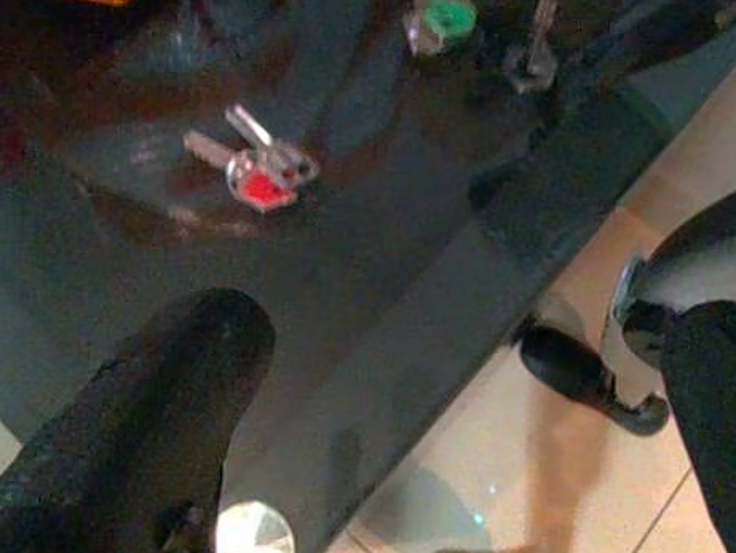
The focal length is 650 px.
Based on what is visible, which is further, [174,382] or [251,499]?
[251,499]

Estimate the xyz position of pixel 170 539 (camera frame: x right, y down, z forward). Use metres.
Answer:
(-0.021, 0.029, 0.071)

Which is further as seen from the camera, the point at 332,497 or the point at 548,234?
the point at 548,234

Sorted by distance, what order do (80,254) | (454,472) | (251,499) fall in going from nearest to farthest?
1. (251,499)
2. (80,254)
3. (454,472)

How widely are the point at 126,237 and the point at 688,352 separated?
0.675ft

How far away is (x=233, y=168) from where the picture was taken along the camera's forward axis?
23.8cm

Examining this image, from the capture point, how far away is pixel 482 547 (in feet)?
2.41

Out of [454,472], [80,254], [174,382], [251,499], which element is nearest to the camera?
[174,382]

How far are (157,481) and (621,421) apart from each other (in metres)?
0.77

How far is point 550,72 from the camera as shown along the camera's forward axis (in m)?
0.26

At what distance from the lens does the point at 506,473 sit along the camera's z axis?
0.76 meters

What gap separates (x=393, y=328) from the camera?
9.30 inches

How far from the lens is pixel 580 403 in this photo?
775mm

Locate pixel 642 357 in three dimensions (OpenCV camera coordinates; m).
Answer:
(0.214, 0.063, 0.493)

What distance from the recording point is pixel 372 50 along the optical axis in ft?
0.87

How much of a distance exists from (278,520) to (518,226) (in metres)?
0.14

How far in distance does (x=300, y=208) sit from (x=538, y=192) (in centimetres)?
9.2

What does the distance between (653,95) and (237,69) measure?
17.1 centimetres

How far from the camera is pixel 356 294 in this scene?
23.9 cm

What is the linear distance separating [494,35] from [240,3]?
106 millimetres

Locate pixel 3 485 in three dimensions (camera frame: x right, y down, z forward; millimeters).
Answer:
(-34, 19, 62)

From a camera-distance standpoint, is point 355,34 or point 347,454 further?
point 355,34

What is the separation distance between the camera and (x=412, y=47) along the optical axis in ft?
0.84
